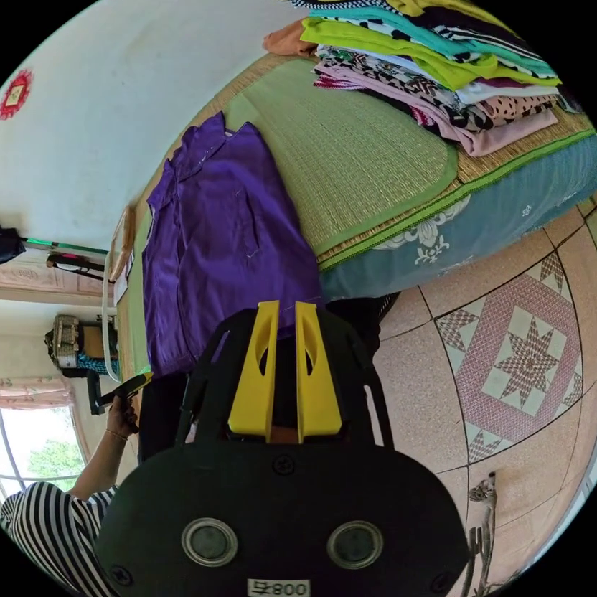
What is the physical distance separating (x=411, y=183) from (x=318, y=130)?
0.20 metres

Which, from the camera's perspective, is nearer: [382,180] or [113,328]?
[382,180]

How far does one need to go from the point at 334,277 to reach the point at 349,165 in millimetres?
161

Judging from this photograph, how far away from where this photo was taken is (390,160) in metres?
0.21

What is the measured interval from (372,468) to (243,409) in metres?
0.04

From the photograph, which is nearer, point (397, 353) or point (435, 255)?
point (435, 255)

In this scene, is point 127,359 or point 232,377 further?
point 127,359

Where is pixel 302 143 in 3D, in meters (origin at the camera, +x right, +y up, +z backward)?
(0.011, 0.271, -0.292)

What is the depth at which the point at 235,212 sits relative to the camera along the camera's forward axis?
34.7cm

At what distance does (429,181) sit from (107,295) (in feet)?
4.92

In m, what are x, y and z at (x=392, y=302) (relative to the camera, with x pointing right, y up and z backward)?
(0.323, -0.011, -0.652)

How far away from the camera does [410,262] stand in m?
0.24

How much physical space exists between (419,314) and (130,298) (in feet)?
3.93

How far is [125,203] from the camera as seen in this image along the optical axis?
2.738 ft

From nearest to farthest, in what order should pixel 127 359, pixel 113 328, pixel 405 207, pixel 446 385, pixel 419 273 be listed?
pixel 405 207
pixel 419 273
pixel 446 385
pixel 127 359
pixel 113 328

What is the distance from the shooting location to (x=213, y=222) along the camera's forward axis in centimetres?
38.6

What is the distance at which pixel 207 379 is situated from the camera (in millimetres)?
69

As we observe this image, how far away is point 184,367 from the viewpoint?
42.0 centimetres

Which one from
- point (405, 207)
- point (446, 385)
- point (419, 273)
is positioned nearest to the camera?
point (405, 207)

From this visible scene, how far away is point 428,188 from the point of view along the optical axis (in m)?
0.18

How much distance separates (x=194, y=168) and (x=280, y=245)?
50.5cm

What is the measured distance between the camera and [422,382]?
0.59m

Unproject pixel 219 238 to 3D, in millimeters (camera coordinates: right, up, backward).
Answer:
(-151, 117, -361)
